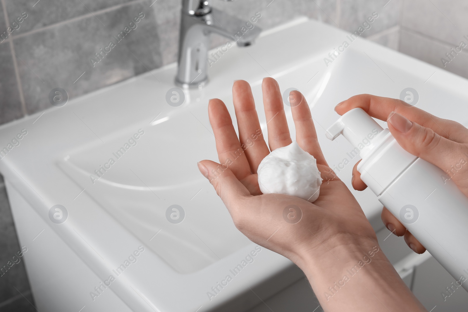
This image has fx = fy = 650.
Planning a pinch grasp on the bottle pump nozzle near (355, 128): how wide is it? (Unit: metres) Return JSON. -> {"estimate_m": 0.029}
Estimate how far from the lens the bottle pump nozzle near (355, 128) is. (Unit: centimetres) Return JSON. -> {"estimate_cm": 48.5}
